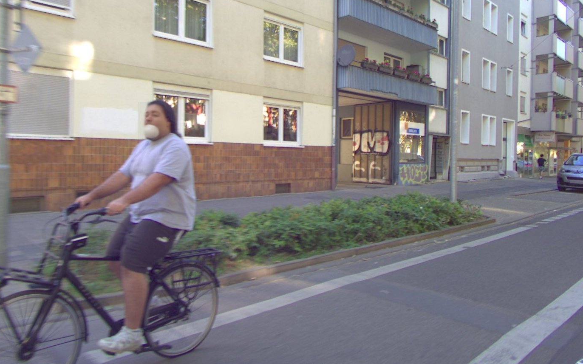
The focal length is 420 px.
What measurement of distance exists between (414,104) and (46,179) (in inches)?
661

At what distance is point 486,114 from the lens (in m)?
27.3

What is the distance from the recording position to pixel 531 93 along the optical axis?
33.1 meters

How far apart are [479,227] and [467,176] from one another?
51.5ft

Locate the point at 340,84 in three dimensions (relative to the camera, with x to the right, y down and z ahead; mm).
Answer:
(1861, -3600, 16267)

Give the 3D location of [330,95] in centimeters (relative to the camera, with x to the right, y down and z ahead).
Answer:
(146, -318, 1613)

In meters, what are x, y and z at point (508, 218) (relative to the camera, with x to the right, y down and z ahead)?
(5.65, 0.91, 11.75)

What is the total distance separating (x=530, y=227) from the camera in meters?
10.2

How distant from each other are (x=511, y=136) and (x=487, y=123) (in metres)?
4.80

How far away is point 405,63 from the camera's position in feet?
71.3

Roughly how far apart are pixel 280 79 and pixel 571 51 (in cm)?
3132

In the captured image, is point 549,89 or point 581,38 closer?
point 549,89

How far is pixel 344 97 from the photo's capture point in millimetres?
19395

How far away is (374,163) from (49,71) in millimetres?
15016

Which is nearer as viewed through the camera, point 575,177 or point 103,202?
point 103,202

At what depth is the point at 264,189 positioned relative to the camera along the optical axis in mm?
13938

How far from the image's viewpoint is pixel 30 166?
8780mm

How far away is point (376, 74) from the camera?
17.3m

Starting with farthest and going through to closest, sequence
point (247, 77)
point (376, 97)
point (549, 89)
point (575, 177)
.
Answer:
1. point (549, 89)
2. point (575, 177)
3. point (376, 97)
4. point (247, 77)

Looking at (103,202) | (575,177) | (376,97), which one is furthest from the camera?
(575,177)

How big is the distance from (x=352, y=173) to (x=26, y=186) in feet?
51.2

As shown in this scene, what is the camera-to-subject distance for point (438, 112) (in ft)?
74.2

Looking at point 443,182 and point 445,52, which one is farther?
point 445,52
